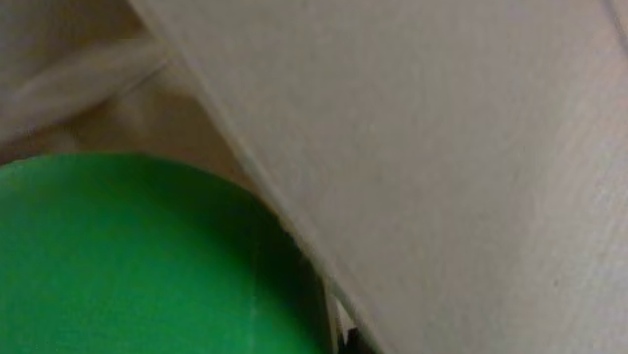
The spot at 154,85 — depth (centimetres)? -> 14.9 centimetres.
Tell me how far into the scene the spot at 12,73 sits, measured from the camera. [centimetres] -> 14.9 centimetres.
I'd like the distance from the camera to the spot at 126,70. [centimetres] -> 14.7 centimetres.
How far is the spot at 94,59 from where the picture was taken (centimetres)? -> 14.7 centimetres.
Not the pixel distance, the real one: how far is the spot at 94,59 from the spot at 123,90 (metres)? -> 0.013 metres.
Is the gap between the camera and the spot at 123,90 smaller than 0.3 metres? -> Yes.
